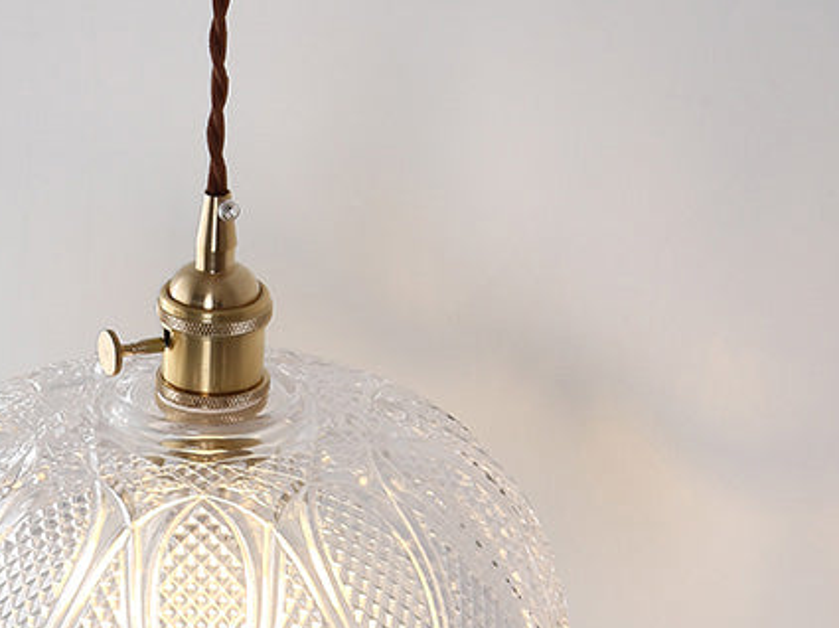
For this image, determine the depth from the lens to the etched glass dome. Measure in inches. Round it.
32 inches
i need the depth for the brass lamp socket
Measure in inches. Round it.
34 inches
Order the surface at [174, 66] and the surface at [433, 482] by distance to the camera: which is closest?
the surface at [433, 482]
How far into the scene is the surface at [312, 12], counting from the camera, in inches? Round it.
41 inches
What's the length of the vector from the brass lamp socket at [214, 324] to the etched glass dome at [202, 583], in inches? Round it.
4 inches
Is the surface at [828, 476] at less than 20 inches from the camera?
no
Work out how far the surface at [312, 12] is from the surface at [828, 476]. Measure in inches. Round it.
10 inches
